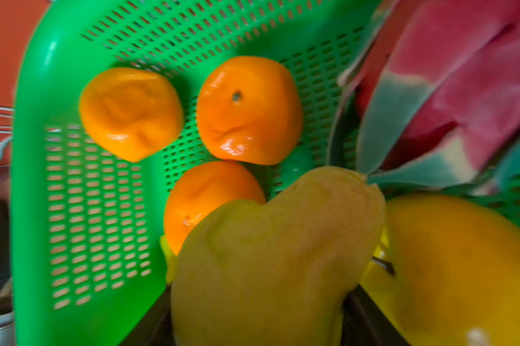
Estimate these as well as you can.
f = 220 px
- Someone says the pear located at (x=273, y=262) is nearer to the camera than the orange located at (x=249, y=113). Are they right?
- yes
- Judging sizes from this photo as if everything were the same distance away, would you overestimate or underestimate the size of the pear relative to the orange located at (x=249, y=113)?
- overestimate
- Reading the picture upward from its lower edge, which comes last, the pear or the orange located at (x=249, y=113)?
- the orange
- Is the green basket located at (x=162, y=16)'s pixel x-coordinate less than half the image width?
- yes
